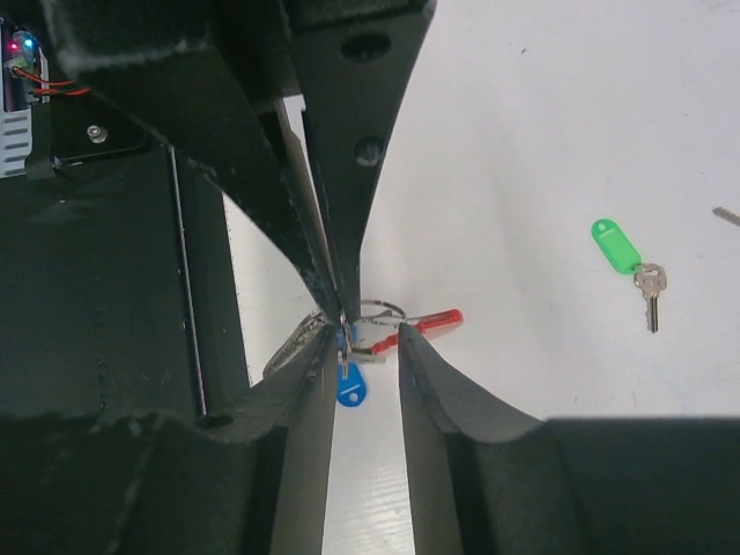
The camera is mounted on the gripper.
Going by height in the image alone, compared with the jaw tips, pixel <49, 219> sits higher.
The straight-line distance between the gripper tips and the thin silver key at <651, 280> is 29 cm.
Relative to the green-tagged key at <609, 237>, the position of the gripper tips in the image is lower.
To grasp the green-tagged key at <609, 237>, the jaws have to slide right.
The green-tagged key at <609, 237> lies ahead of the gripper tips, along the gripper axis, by 17 cm.
